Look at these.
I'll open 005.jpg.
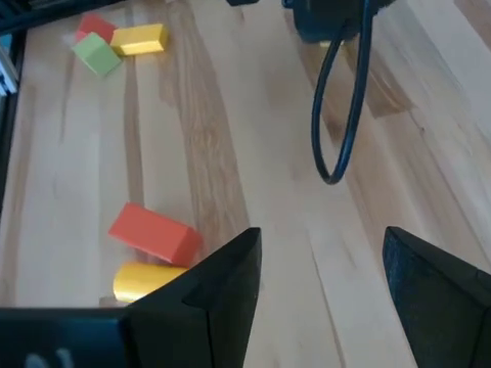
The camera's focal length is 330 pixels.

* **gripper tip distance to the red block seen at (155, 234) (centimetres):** 18
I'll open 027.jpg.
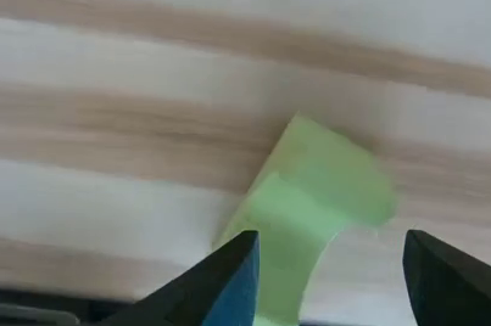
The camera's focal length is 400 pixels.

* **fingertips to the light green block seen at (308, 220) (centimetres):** 2
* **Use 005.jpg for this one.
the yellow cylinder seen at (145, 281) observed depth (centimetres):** 24
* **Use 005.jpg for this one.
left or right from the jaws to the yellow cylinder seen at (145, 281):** left
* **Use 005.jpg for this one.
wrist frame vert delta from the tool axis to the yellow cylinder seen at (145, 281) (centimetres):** down 9
